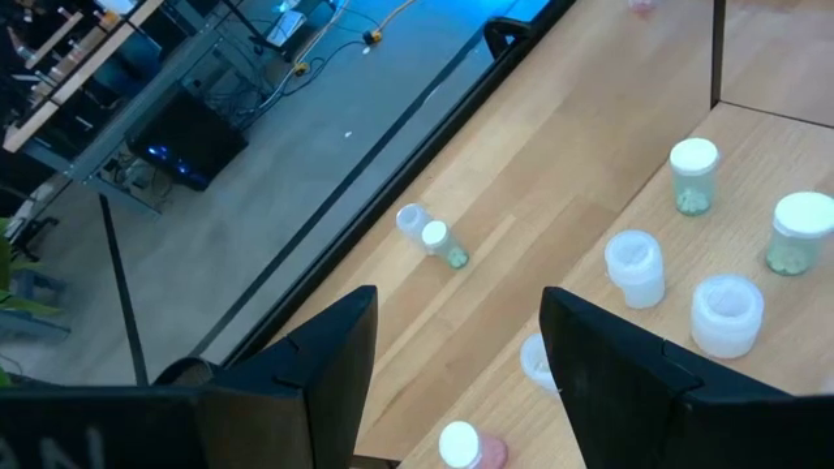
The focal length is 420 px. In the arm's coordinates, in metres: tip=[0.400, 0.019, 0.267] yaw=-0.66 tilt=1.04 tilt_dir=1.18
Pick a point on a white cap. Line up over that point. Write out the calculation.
White cap: pixel (727, 300)
Spot straight below the gripper: (590, 463)
Gap right in the image ~ 0.100 m
Gap up in the image ~ 0.059 m
Image right, in the arm's axes = (cos(yaw), sin(yaw)) = (cos(-0.66), sin(-0.66)) = (0.790, -0.613)
Image up, in the arm's axes = (-sin(yaw), cos(yaw)) = (0.613, 0.790)
Move = gap right * image right + gap up * image up = 0.100 * (0.790, -0.613) + 0.059 * (0.613, 0.790) = (0.115, -0.015) m
Target = tip + move = (0.400, 0.019) + (0.115, -0.015) = (0.515, 0.004) m
Distance to move = sqrt(0.115**2 + (-0.015)**2) = 0.116 m
Already lined up (within 0.02 m)? 0.116 >= 0.02, so no
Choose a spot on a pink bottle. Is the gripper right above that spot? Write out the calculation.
Pink bottle: pixel (473, 450)
Spot straight below the gripper: (590, 463)
Gap right in the image ~ -0.056 m
Gap up in the image ~ -0.002 m
Image right, in the arm's axes = (cos(yaw), sin(yaw)) = (cos(-0.66), sin(-0.66)) = (0.790, -0.613)
Image up, in the arm's axes = (-sin(yaw), cos(yaw)) = (0.613, 0.790)
Move = gap right * image right + gap up * image up = -0.056 * (0.790, -0.613) + (-0.002) * (0.613, 0.790) = (-0.045, 0.033) m
Target = tip + move = (0.400, 0.019) + (-0.045, 0.033) = (0.355, 0.052) m
Distance to move = sqrt((-0.045)**2 + 0.033**2) = 0.056 m
Lined up (within 0.02 m)? 0.056 >= 0.02, so no
